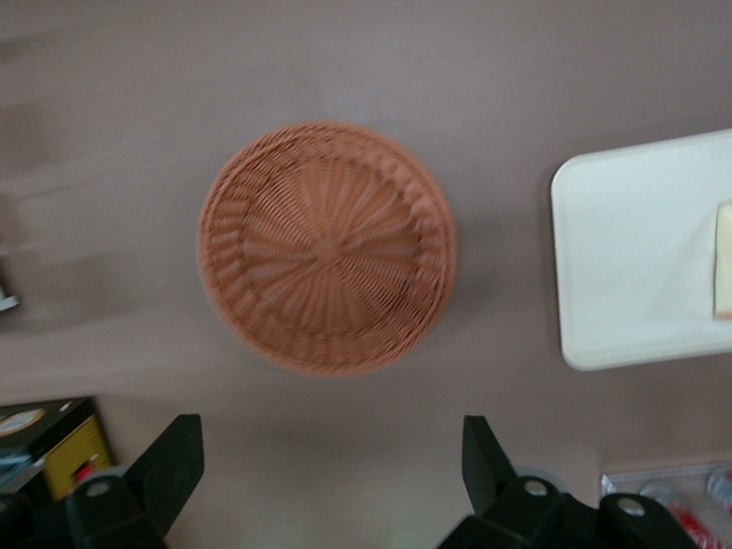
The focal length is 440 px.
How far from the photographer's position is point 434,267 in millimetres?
515

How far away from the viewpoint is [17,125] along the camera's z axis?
1.755 ft

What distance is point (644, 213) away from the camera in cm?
52.0

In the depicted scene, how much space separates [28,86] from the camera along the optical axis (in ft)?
1.714

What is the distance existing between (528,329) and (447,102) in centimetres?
29.7

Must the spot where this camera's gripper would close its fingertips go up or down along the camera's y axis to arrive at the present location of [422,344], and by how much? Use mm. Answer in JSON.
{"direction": "down", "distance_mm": 32}

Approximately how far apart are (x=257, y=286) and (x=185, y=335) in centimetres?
13.2

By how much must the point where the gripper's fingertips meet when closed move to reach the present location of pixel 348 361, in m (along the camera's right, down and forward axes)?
(-0.014, 0.048, 0.381)

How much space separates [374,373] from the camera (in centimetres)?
59.6

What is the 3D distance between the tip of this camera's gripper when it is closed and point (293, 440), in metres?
0.508

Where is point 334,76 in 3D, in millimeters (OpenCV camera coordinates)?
(-39, -232, 500)

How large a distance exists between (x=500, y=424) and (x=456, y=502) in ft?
0.463

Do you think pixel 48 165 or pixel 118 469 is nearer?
pixel 48 165

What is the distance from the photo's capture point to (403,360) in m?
0.588

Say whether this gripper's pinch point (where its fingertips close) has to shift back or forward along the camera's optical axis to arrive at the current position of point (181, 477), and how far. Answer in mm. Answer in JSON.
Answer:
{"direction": "back", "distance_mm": 31}

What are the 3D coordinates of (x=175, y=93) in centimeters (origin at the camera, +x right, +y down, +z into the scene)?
(-22.6, -21.9, 51.5)

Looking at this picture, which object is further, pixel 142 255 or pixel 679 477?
pixel 679 477

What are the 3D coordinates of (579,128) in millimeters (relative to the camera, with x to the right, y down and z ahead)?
(239, -173, 501)

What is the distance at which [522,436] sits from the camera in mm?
609

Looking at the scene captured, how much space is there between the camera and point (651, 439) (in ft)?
1.965

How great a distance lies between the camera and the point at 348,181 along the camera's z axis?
20.45 inches

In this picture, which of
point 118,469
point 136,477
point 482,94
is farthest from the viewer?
point 118,469

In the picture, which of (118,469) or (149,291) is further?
(118,469)

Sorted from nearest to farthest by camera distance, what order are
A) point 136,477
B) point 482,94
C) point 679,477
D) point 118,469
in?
point 136,477 → point 482,94 → point 679,477 → point 118,469

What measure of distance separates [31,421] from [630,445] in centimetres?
79.7

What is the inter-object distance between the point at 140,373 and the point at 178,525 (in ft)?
0.851

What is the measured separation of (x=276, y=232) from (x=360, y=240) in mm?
103
